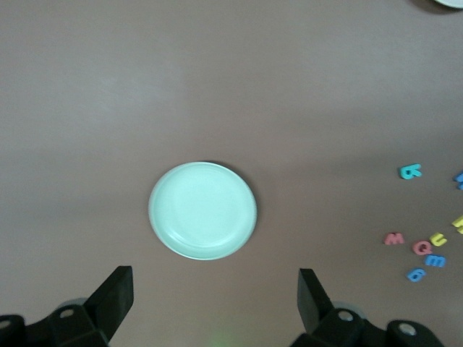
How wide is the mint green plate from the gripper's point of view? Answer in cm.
Side to side, the width of the mint green plate is about 20.1 cm.

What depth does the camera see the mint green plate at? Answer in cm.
The estimated depth of the mint green plate from the camera is 55.2 cm.

